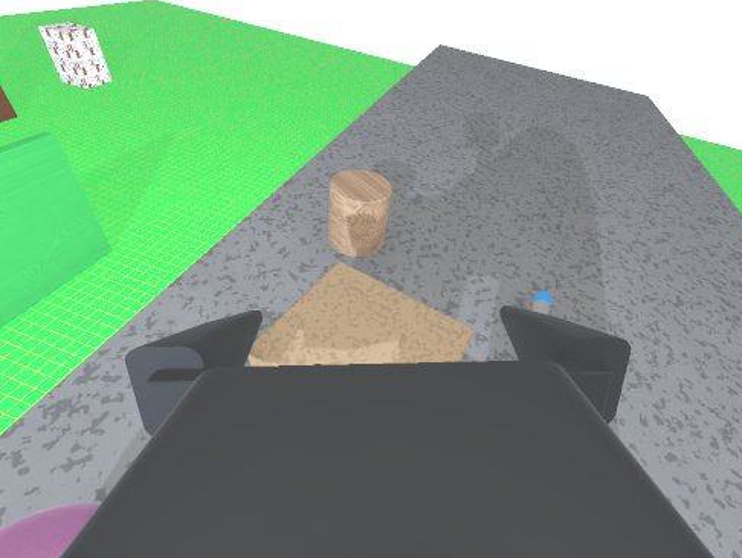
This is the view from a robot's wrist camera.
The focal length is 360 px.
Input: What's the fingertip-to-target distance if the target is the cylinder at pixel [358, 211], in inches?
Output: around 5.8in
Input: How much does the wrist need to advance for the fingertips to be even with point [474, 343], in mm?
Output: around 97mm
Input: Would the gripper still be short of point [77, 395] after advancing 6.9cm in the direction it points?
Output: no
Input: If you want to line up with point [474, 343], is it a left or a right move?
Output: right
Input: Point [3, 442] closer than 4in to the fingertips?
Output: no
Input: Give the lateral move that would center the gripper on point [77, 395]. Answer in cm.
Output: left: 16.9cm
